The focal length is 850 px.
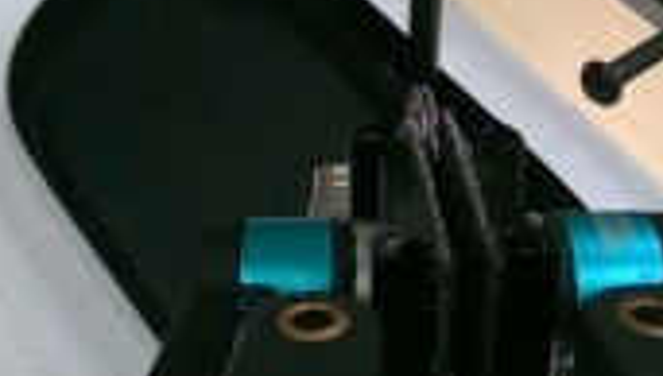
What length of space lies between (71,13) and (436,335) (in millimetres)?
342

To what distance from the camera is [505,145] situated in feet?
0.314

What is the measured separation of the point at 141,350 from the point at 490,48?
0.206 meters

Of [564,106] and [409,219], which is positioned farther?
[564,106]

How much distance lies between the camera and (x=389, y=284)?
0.082 m

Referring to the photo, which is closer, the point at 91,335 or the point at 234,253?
the point at 234,253

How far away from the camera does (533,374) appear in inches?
3.18

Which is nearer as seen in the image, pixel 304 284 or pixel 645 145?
pixel 304 284

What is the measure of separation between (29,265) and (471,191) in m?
0.283

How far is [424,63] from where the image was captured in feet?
1.056

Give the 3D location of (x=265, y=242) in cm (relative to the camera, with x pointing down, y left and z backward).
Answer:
(0.6, 0.7, -8.8)

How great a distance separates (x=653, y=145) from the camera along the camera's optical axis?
0.379 meters

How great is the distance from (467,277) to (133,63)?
12.75 inches

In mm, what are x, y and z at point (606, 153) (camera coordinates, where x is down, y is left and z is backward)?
(-15, -120, -364)

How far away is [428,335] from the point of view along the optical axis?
0.082 m

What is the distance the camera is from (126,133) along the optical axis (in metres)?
0.365

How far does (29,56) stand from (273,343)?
0.331m

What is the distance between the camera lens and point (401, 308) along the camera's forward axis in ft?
0.269

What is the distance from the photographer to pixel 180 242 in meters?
0.340

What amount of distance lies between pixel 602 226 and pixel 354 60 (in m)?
0.305

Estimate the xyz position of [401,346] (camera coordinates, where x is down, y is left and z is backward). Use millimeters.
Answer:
(15, -7, -83)
